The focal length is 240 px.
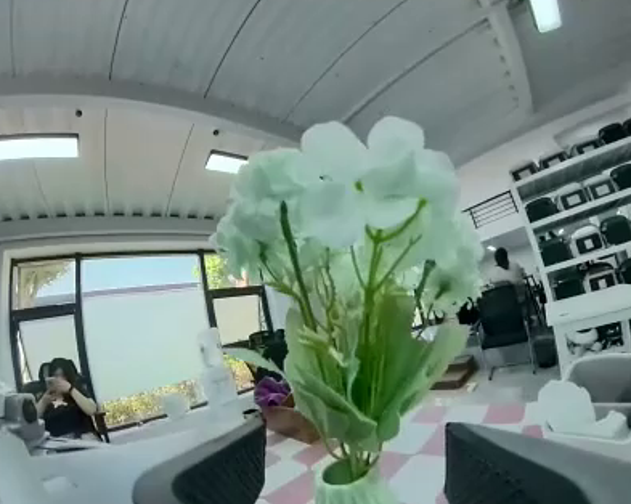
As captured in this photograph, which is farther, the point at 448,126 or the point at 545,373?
the point at 448,126

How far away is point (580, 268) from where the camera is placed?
57.09 inches

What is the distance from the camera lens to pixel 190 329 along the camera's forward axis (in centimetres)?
315.4

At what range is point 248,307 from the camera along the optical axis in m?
3.78

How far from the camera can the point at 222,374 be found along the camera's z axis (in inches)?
99.36

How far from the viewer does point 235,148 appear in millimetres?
2409

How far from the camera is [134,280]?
2.98 metres

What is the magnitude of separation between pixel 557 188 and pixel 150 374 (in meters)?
5.25

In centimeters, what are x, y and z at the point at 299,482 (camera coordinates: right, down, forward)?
(-3.5, 31.3, 24.5)

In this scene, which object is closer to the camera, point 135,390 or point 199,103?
point 199,103

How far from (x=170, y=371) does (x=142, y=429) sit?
851 millimetres

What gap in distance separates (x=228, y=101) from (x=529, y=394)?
136.56 inches

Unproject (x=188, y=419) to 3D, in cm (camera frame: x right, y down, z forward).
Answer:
(-158.2, 187.4, 231.9)

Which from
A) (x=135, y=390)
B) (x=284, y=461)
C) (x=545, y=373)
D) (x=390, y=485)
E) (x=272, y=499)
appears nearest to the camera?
(x=390, y=485)

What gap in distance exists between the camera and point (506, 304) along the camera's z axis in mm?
2079

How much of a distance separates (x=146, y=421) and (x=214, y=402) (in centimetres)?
98.5

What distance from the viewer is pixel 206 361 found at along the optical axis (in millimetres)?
2596

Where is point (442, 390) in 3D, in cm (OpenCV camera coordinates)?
(130.3, 141.5, 201.6)

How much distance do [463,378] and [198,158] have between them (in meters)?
3.55

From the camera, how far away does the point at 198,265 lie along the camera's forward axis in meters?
3.56

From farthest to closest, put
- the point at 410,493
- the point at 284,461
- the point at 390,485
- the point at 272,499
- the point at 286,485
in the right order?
the point at 284,461 > the point at 286,485 > the point at 272,499 > the point at 390,485 > the point at 410,493

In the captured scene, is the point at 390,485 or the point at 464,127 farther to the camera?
the point at 464,127

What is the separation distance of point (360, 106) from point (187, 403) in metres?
3.68
